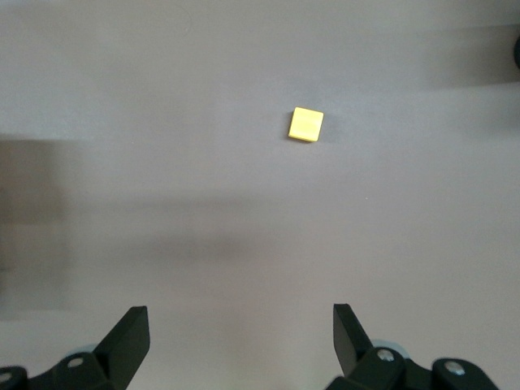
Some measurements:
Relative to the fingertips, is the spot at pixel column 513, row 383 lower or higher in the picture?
lower
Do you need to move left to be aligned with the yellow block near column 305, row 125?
no
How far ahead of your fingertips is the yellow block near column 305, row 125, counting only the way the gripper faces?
39.1 centimetres
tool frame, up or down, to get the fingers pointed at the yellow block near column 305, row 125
up
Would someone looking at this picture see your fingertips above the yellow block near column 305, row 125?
no
